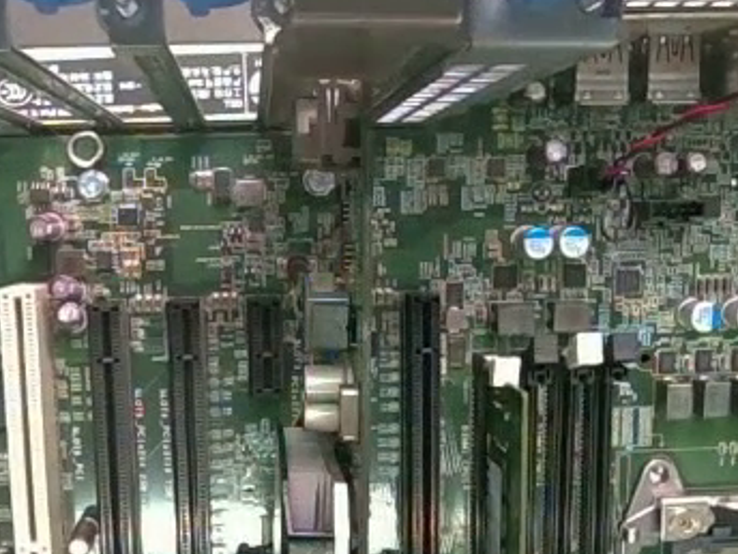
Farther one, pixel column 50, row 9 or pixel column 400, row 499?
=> Pixel column 400, row 499
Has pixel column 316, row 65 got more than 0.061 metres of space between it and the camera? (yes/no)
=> Yes
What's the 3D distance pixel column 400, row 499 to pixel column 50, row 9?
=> Roughly 0.163 metres
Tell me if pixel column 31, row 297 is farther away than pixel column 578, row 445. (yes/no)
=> No
